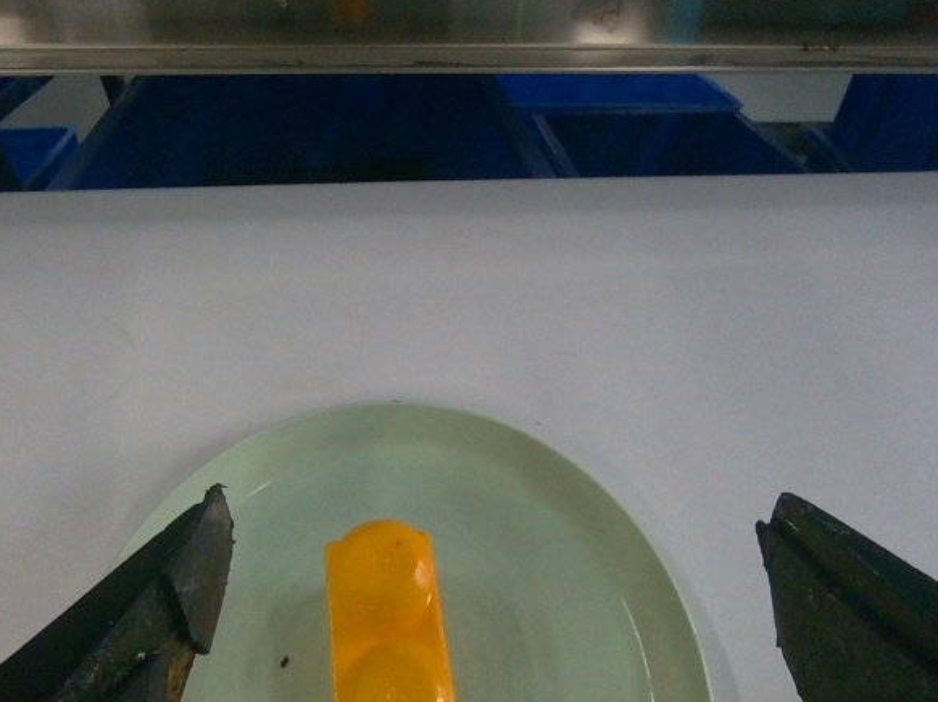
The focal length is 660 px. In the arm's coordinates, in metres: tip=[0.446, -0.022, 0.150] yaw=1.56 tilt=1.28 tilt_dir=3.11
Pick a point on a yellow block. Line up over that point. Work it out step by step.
Yellow block: at (390, 641)
Spot straight below the gripper: (466, 689)
Error right in the picture: about -0.018 m
Error up in the picture: about 0.009 m
Picture right, in the arm's axes = (cos(yaw), sin(yaw)) = (cos(1.56), sin(1.56)) = (0.011, 1.000)
Picture up, in the arm's axes = (-sin(yaw), cos(yaw)) = (-1.000, 0.011)
Move = error right * picture right + error up * picture up = -0.018 * (0.011, 1.000) + 0.009 * (-1.000, 0.011) = (-0.009, -0.018) m
New position = tip + move = (0.446, -0.022) + (-0.009, -0.018) = (0.437, -0.040) m
Length of the move = sqrt((-0.009)^2 + (-0.018)^2) = 0.02012 m
Lined up already (within 0.02 m)? 0.02012 >= 0.02, so no
